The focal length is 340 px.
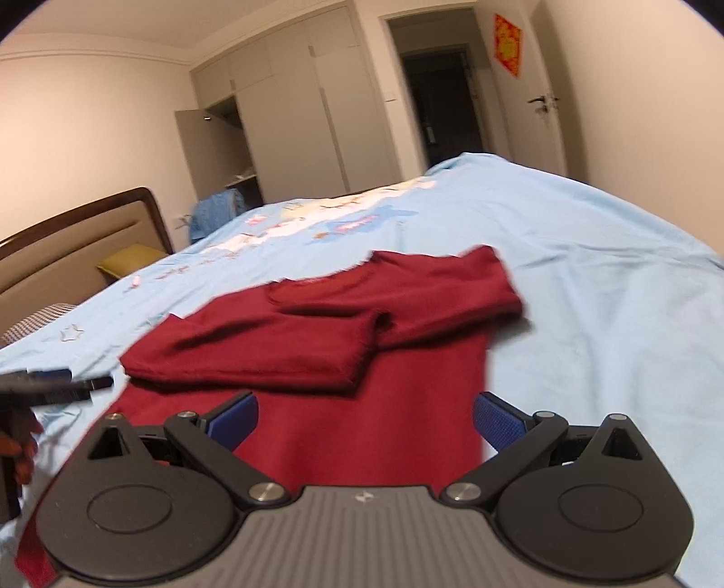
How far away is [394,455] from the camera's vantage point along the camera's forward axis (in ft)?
0.602

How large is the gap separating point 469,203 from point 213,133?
3396 millimetres

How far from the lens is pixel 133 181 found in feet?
6.793

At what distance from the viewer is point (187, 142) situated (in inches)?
102.51

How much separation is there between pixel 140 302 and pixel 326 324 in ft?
2.489

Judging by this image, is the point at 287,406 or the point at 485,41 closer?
the point at 287,406

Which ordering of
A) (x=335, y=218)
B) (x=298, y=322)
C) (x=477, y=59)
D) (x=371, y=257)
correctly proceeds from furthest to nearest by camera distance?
(x=477, y=59), (x=335, y=218), (x=371, y=257), (x=298, y=322)

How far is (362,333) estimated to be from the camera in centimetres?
28.1

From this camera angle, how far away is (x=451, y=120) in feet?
12.344

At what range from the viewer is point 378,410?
220 millimetres

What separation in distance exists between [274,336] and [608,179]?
7.457 feet

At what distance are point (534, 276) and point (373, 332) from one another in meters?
0.191

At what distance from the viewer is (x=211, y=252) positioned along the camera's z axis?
121.7 centimetres

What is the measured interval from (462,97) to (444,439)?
4.666m

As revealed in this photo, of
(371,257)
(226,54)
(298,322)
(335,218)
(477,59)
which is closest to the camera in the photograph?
(298,322)

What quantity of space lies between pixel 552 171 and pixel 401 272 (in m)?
2.044

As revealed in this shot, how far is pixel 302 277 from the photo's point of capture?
0.548 metres

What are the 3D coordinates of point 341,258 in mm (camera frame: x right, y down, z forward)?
(-44, -99, 578)

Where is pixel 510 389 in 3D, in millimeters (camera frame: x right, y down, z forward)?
(97, 50, 209)

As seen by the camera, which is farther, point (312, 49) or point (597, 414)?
point (312, 49)

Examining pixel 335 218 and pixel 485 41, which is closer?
pixel 335 218

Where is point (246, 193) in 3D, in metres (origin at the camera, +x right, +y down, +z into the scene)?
(-1.259, -1.277, 3.194)

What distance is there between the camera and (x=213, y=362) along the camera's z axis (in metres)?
0.317
